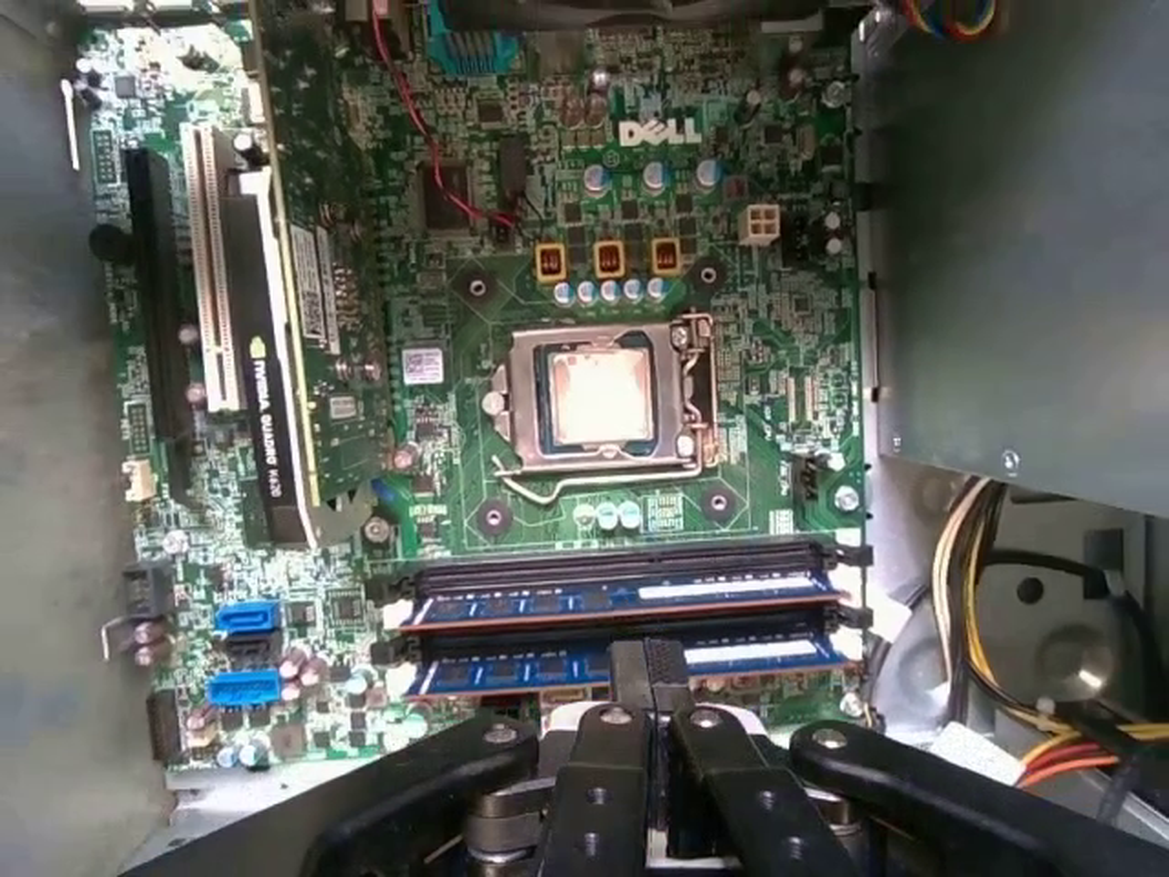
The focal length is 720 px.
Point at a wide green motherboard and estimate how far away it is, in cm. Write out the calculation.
Position in the image: (640, 274)
Opposite edges: (118, 393), (858, 337)
Apparent size = √((858 − 118)² + (393 − 337)²) = 742 px
Real size ≈ 24.4 cm
Depth = focal length × real size / apparent size = 720 × 24.4 / 742 = 23.7 cm
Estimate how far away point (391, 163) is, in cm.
23.0
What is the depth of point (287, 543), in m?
0.17
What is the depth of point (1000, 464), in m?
0.18
